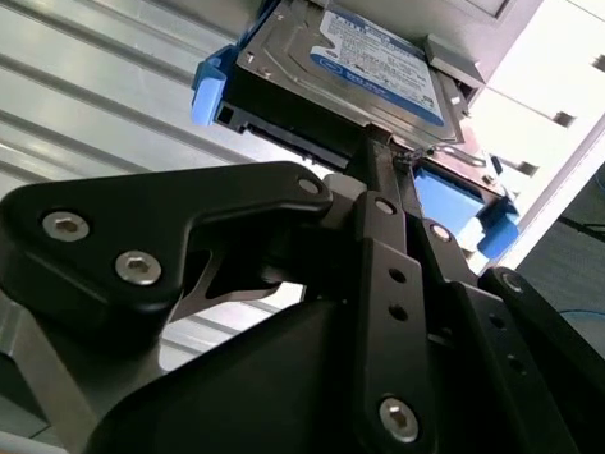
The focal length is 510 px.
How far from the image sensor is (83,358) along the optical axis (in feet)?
0.239

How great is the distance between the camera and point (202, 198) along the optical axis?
0.310 ft

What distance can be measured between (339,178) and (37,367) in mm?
80

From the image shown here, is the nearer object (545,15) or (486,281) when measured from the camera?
(486,281)

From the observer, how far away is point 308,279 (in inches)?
4.33

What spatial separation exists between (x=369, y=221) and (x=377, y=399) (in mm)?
49

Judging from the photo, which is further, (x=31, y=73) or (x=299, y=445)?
(x=31, y=73)

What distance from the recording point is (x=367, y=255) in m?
0.094

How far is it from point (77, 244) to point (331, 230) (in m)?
0.052

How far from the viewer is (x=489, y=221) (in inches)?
6.82

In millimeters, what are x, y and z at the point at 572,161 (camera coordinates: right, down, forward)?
(181, -44, 324)

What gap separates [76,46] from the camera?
316 millimetres

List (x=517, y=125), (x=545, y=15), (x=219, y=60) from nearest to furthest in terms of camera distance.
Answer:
(x=219, y=60)
(x=545, y=15)
(x=517, y=125)

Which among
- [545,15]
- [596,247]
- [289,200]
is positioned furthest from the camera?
[596,247]

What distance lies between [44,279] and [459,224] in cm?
13.6

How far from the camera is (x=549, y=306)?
0.110 meters

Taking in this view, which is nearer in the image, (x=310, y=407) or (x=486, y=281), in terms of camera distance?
(x=310, y=407)

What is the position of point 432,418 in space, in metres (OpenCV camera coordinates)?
(0.017, 0.025, 0.067)

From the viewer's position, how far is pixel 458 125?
201 millimetres

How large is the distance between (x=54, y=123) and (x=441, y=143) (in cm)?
27.8

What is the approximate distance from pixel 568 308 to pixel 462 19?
1.389 m

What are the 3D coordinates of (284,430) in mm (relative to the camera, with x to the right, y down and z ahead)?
(-2, 26, 65)

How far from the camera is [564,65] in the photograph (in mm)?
289
